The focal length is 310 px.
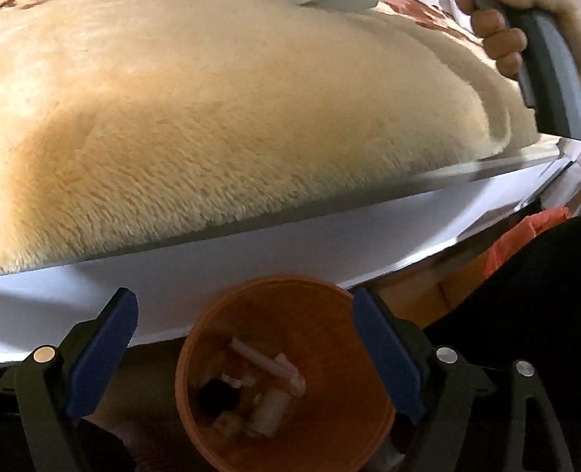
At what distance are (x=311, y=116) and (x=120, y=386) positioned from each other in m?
0.523

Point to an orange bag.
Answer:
[519,237]

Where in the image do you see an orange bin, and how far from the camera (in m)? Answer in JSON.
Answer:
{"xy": [285, 455], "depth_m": 0.340}

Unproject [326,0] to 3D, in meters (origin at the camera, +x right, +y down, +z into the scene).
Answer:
(0.034, -0.175, 0.186)

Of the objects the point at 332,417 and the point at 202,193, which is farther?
the point at 332,417

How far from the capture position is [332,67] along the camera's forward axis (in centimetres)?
12.0

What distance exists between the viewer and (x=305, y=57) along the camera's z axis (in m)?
0.117

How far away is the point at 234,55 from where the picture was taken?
0.346 ft

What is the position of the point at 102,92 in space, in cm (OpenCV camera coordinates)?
(-6.1, -4.7, 8.2)

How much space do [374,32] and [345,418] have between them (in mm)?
414

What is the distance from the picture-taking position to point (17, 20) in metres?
0.092

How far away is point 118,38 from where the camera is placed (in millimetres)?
95

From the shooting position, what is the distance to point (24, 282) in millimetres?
161

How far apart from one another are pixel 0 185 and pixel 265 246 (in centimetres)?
19.8

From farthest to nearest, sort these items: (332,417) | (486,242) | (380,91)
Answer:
(486,242)
(332,417)
(380,91)

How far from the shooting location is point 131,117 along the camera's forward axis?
86 millimetres

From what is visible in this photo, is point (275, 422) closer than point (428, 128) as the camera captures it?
No

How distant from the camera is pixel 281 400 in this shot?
17.14 inches

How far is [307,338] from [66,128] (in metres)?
0.432

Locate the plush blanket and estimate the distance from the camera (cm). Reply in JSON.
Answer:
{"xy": [169, 94], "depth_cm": 9.1}
